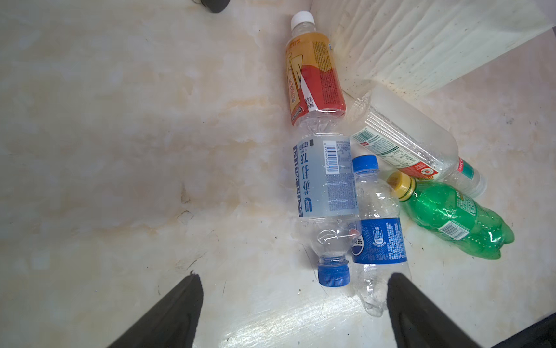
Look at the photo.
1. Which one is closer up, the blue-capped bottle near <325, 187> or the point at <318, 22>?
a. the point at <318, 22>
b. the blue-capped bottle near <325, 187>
b
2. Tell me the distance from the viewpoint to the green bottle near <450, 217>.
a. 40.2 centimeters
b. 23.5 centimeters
b
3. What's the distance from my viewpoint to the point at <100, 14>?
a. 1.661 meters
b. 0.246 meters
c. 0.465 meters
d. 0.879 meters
b
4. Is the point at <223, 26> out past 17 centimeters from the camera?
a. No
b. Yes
b
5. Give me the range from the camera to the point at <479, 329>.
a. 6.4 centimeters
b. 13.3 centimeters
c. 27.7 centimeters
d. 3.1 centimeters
c
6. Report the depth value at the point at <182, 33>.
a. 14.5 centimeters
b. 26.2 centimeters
b
